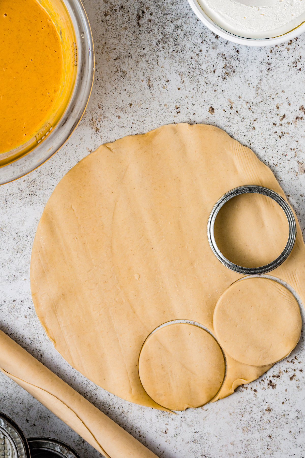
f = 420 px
Prompt: The cut-out dough round located at (257, 321) width?
Response: It's about 8.4 cm across.

Prompt: Distance of the cut-out dough round located at (257, 321) from the lens?
Response: Somewhere near 39.6 cm.

